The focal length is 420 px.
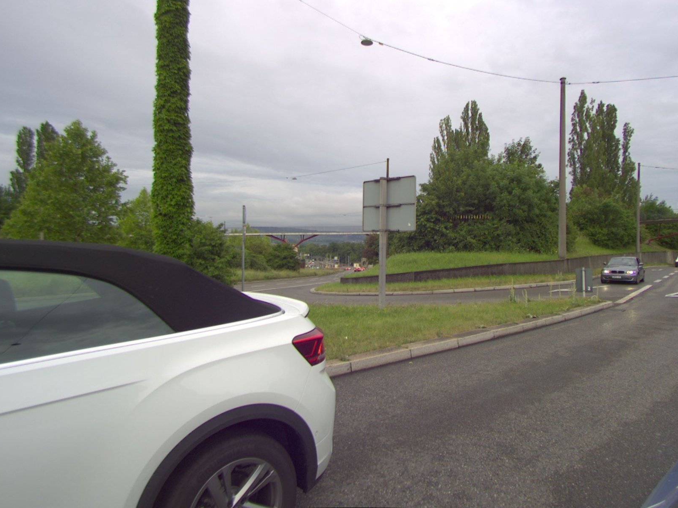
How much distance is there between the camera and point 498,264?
22.8m

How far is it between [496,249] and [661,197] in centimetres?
6097

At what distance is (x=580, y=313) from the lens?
33.7ft

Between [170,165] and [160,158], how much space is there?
304 millimetres

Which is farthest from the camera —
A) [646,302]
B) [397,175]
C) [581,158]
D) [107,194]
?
[581,158]

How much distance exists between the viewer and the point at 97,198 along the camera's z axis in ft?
91.5

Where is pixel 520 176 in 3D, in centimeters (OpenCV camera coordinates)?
(1327, -547, 3006)

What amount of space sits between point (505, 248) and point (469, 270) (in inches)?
336

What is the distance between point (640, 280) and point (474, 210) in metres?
12.7

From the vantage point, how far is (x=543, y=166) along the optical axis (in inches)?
1304

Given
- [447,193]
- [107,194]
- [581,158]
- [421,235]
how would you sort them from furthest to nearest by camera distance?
1. [581,158]
2. [447,193]
3. [421,235]
4. [107,194]

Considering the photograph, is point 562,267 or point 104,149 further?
point 104,149

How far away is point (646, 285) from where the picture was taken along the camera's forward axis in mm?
19788

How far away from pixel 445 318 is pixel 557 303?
15.8 ft

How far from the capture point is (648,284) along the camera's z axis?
20.6 metres

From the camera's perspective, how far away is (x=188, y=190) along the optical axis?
42.5 feet

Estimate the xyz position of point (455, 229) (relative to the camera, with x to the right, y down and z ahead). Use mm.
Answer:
(8959, -1831, 31807)

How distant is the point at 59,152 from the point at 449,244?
89.7 feet

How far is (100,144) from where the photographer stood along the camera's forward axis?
97.0 ft

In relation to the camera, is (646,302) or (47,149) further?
(47,149)

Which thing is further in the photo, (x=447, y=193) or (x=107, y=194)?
(x=447, y=193)

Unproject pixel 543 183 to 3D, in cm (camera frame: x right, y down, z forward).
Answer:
(1531, -507, 3074)

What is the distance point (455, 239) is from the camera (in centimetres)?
3031
